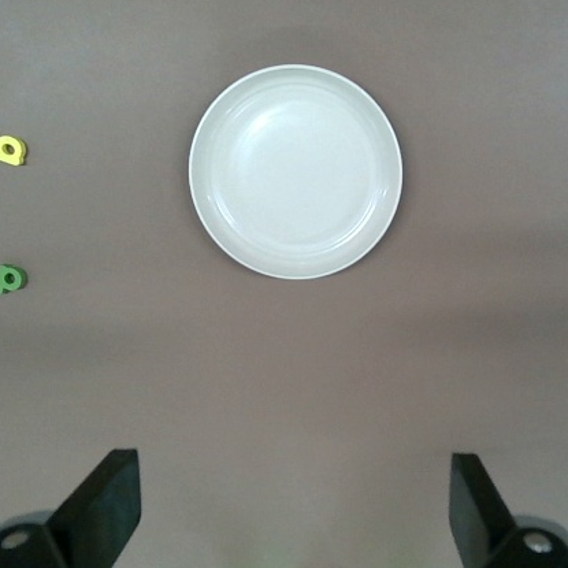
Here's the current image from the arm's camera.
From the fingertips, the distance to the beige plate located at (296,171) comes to 38.2 cm.
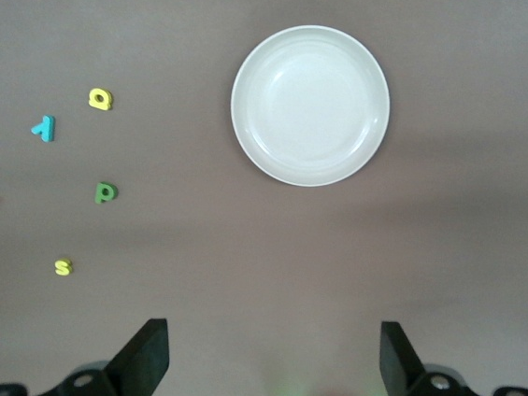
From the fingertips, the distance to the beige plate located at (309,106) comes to 35.6 cm.
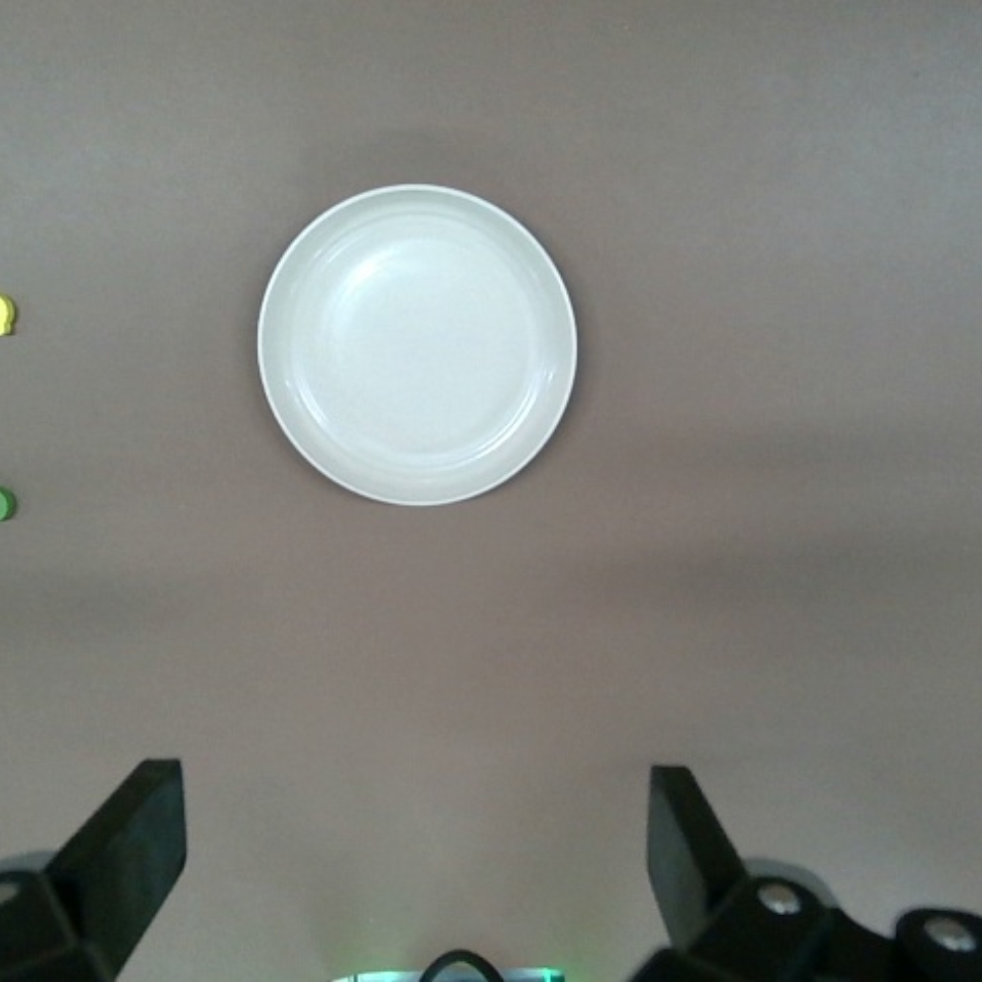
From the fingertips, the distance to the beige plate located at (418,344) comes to 38.2 cm.
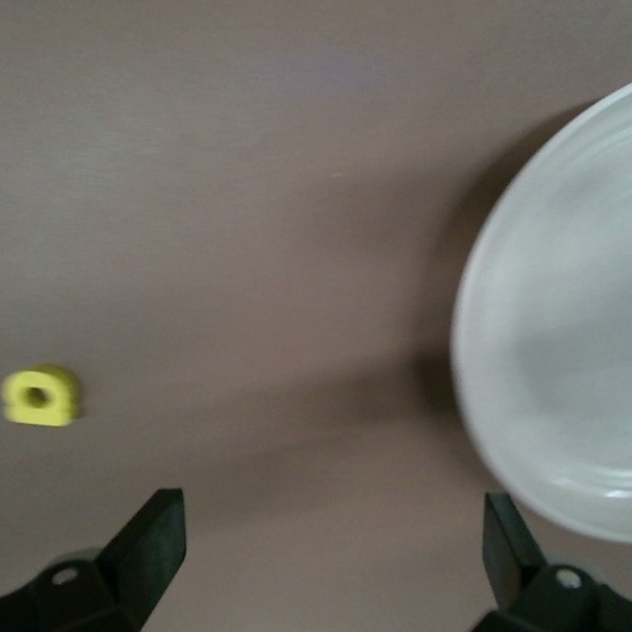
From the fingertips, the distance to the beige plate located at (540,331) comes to 11.0 cm.
